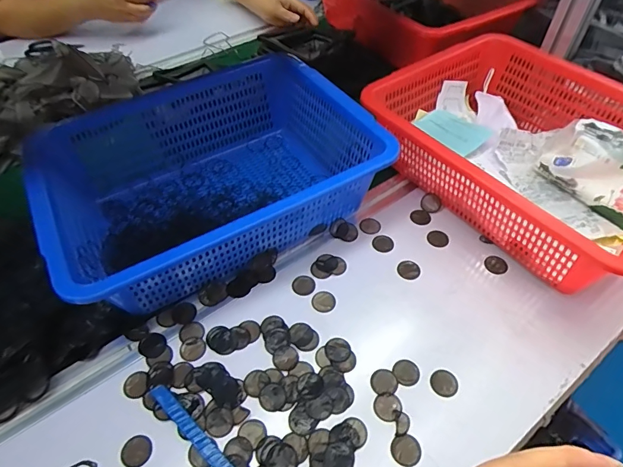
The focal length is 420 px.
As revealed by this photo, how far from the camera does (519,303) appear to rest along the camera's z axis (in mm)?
494

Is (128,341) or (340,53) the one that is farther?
(340,53)

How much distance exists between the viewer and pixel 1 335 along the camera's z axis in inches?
17.17

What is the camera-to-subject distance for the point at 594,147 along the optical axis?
542mm

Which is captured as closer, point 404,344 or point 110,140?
point 404,344

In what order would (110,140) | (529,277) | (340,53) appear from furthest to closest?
(340,53)
(110,140)
(529,277)

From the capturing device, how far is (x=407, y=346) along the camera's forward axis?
461 millimetres

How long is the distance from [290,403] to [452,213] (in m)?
0.330

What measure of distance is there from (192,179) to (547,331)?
504 mm

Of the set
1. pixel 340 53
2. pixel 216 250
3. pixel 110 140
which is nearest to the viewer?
pixel 216 250

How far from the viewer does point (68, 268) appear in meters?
0.399

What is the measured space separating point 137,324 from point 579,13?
0.726 meters

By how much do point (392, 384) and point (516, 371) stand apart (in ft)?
0.434

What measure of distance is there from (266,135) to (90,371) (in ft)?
1.365

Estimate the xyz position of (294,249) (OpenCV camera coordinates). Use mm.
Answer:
(-22, 20, 549)

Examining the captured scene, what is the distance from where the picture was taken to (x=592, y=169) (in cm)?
53.7

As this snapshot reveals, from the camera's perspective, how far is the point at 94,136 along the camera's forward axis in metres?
0.571

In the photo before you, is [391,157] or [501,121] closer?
[391,157]

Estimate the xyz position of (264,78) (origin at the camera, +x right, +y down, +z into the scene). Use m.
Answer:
(-0.072, -0.238, 0.649)

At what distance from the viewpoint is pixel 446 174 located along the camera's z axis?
0.573m

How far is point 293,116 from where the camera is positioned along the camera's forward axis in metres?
0.669

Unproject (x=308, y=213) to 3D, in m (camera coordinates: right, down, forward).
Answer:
(-0.003, -0.024, 0.500)

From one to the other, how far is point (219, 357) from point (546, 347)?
352 mm
